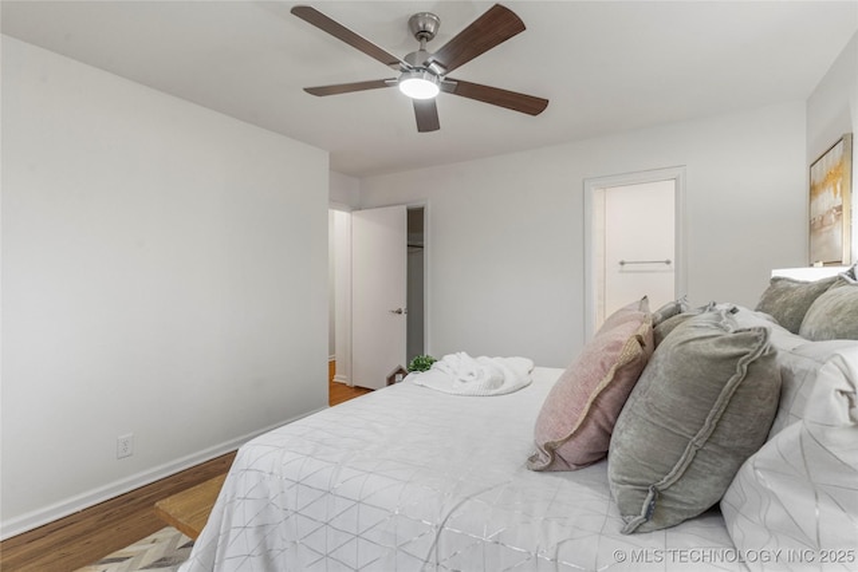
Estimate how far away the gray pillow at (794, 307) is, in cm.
153.0
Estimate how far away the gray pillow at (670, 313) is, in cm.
167.0
